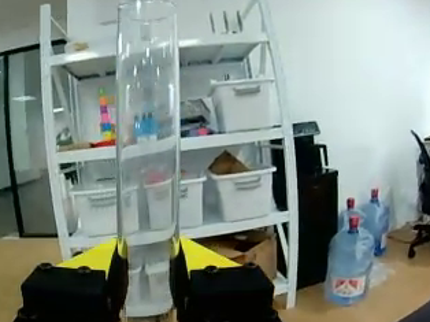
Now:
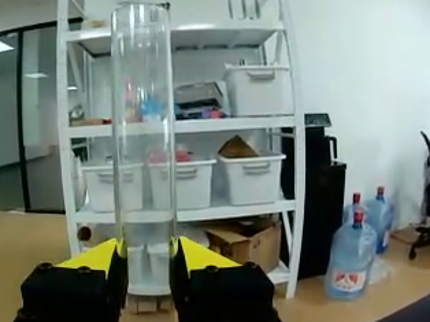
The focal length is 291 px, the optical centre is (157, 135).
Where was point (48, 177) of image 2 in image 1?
[40, 201]
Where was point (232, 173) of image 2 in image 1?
[223, 189]
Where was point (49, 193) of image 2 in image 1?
[42, 217]
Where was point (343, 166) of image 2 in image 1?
[334, 173]
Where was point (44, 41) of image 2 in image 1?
[29, 65]
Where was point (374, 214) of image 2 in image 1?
[370, 217]
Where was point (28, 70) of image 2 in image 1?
[15, 93]
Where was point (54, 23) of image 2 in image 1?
[37, 46]
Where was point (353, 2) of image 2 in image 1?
[336, 7]
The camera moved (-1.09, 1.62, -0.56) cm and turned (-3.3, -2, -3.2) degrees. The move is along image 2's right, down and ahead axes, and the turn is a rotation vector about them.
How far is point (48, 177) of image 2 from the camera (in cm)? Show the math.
Same point in image 1: (40, 201)
Lens distortion: too large to triangulate
Estimated depth ≈ 322.7 cm
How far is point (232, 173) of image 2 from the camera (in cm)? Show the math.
Same point in image 1: (223, 189)
Lens distortion: small
Corrected for the turn = (223, 189) rotated by (3.3, 2, 3.2) degrees = (230, 176)
Disparity in y = 176 − 173 = 3 px, too small to triangulate
Estimated depth ≈ 128.1 cm
